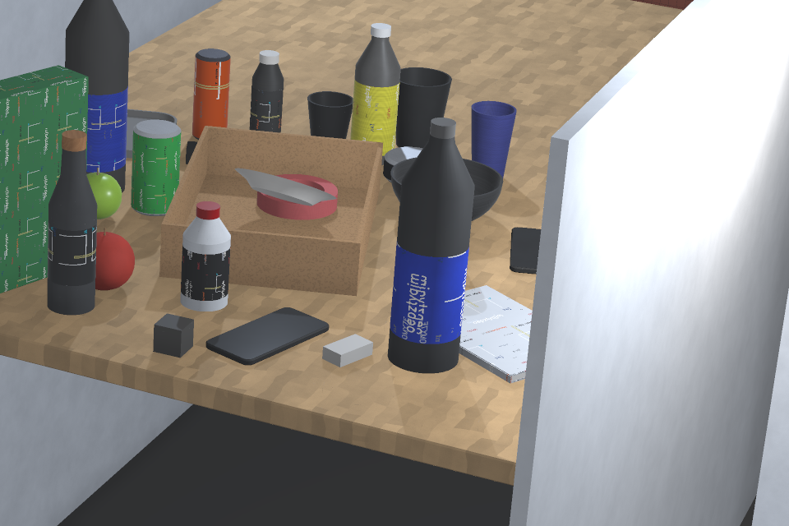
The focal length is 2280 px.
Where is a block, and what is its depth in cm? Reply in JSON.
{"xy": [348, 350], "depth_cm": 279.2}
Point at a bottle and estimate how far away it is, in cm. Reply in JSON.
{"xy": [267, 94], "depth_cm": 346.3}
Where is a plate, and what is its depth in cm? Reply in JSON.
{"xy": [283, 188], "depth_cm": 310.2}
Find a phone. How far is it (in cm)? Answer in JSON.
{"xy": [267, 336], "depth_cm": 283.2}
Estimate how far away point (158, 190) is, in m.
3.161
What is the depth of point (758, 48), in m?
3.312
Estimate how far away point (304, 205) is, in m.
3.192
